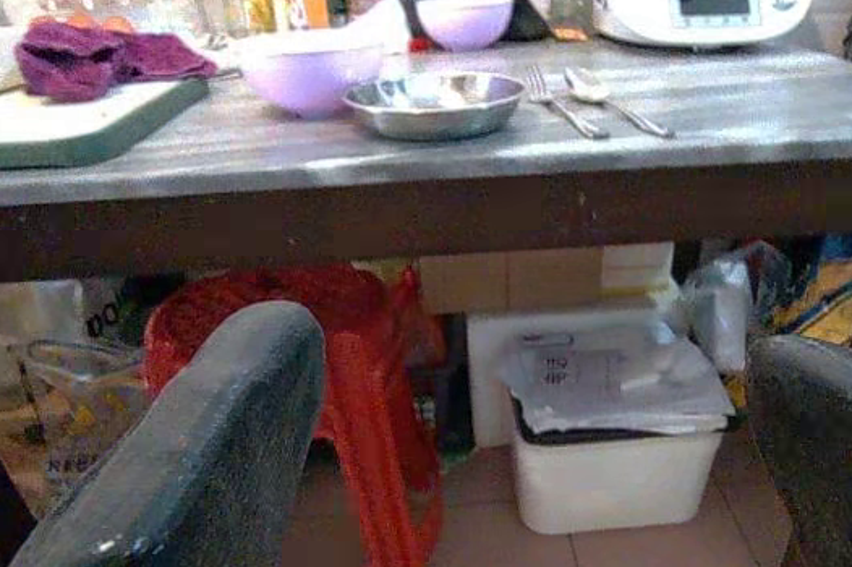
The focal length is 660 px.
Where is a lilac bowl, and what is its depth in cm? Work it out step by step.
Location: (459, 23)
Endpoints: (421, 23), (509, 23)
Span in pixels = 509 - 421 = 88 px
True span ≈ 12.4 cm
Distance = focal length · true span / span in pixels = 660 · 12.4 / 88 = 93.0 cm
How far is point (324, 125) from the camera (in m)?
0.587
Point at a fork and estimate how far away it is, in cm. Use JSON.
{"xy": [541, 96], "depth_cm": 65.3}
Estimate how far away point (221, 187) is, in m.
0.494
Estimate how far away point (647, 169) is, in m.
0.547
